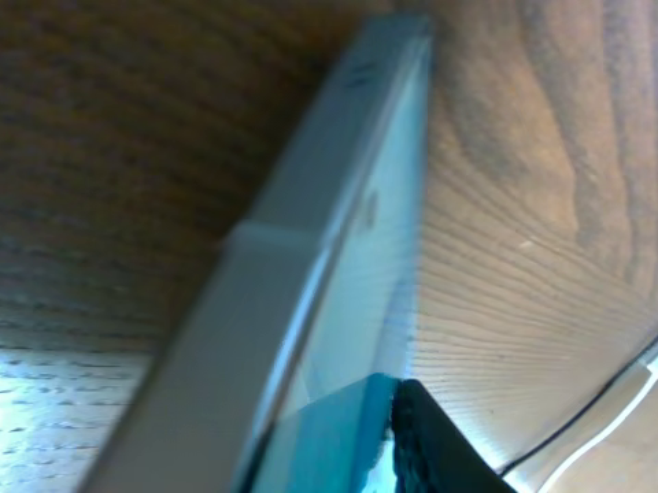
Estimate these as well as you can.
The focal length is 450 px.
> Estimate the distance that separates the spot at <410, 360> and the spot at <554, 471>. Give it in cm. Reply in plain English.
The direct distance between the spot at <410, 360> and the spot at <554, 471> works out to 61 centimetres.
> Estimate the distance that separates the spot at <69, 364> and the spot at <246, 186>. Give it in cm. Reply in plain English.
The direct distance between the spot at <69, 364> and the spot at <246, 186> works out to 4 centimetres.
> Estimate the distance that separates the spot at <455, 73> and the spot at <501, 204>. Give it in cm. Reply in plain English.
The direct distance between the spot at <455, 73> and the spot at <501, 204> works out to 4 centimetres.
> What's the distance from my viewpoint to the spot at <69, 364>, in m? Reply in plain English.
The spot at <69, 364> is at a depth of 0.07 metres.
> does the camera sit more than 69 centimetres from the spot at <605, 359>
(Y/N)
N
